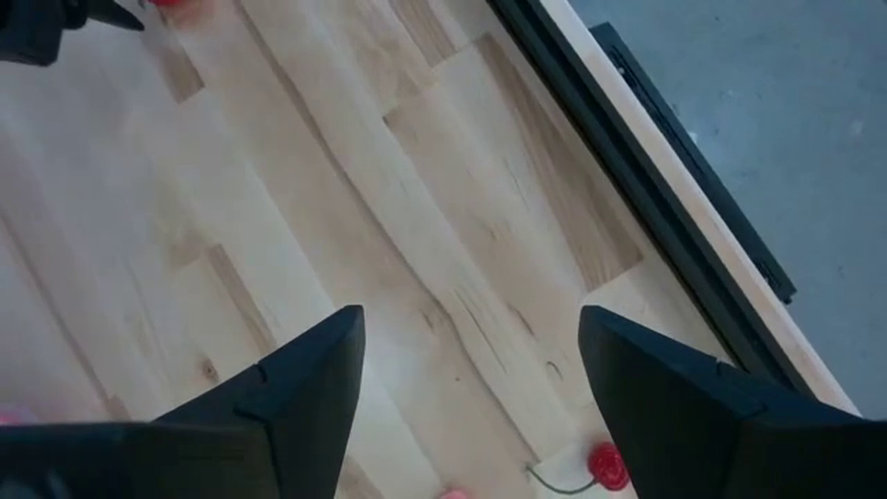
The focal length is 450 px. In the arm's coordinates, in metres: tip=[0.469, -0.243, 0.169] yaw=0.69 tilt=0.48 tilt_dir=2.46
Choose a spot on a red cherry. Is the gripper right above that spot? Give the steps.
Red cherry: pixel (607, 470)
Spot straight below the gripper: (488, 307)
Gap right in the picture ≈ 0.069 m
Gap up in the picture ≈ -0.094 m
Picture right, in the arm's axes = (cos(yaw), sin(yaw)) = (cos(0.69), sin(0.69)) = (0.771, 0.637)
Picture up, in the arm's axes = (-sin(yaw), cos(yaw)) = (-0.637, 0.771)
Move = gap right × picture right + gap up × picture up = 0.069 × (0.771, 0.637) + (-0.094) × (-0.637, 0.771) = (0.113, -0.029) m
Target = tip + move = (0.469, -0.243) + (0.113, -0.029) = (0.582, -0.272) m
Distance to move = √(0.113² + (-0.029)²) = 0.117 m
Lined up (within 0.02 m)? 0.117 ≥ 0.02, so no
